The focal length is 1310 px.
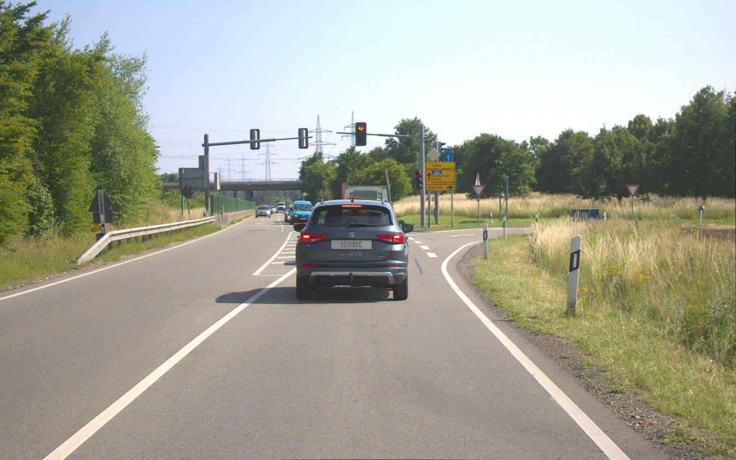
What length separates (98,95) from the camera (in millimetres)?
46232

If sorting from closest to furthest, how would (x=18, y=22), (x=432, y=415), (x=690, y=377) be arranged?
(x=432, y=415) → (x=690, y=377) → (x=18, y=22)

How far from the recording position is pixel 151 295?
21.6m

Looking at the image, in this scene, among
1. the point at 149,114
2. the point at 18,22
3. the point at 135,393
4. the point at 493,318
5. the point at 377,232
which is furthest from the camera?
the point at 149,114

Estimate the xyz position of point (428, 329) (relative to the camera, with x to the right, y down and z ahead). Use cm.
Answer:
(76, 124, 1574)

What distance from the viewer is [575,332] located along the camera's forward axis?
1537 centimetres

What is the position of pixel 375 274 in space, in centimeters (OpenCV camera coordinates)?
(16, 74, 1992)

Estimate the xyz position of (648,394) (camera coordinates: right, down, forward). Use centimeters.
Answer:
(225, 134, 1043)

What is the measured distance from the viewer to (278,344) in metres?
14.1

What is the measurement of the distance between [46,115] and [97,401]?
35727 millimetres

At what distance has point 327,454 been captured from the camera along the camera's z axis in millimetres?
8014

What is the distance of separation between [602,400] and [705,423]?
1.40m

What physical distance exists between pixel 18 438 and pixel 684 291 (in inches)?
518

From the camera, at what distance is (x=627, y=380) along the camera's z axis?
10944 millimetres

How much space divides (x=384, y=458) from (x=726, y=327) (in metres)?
7.86

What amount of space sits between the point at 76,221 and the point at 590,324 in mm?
29503

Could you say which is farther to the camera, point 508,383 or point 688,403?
point 508,383

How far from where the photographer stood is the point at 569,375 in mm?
11656

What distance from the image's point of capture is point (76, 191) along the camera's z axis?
148 ft

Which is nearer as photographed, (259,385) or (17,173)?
(259,385)

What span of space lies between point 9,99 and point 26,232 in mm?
3554

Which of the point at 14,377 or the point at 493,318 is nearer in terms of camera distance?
the point at 14,377

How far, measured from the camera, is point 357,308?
19.1m
